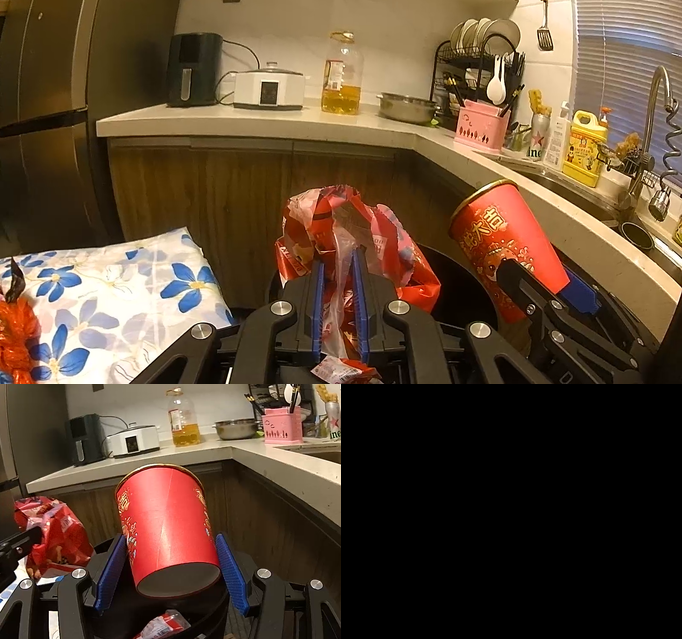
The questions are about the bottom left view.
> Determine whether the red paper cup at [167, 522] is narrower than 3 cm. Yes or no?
No.
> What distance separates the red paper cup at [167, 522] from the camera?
Around 11.0 cm.
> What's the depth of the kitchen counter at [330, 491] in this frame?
Around 16.9 cm.
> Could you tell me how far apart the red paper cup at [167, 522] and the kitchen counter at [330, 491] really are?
Around 20.2 cm.
